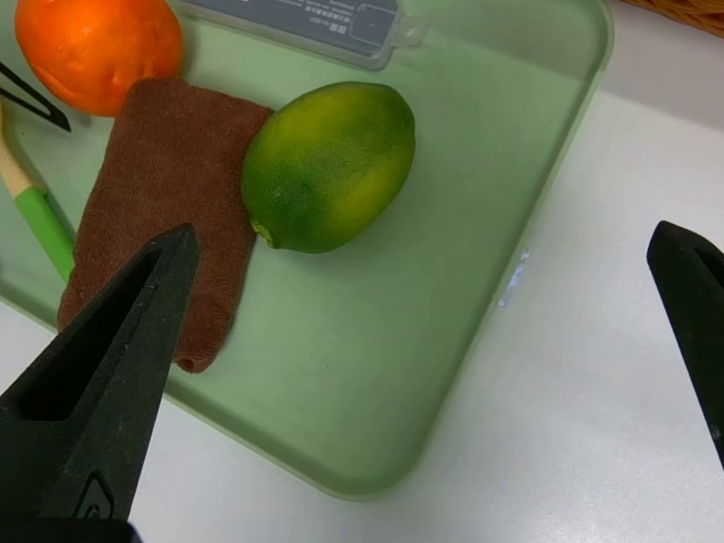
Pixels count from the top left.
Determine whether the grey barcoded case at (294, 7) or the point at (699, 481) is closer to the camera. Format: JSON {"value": "point at (699, 481)"}
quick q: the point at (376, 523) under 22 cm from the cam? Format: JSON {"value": false}
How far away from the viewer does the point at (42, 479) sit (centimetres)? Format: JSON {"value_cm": 6.5}
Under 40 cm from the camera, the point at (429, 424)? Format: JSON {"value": true}
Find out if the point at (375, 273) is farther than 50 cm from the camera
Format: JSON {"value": false}
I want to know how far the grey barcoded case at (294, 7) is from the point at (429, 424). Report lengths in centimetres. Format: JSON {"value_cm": 22.1}
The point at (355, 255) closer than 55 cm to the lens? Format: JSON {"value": true}
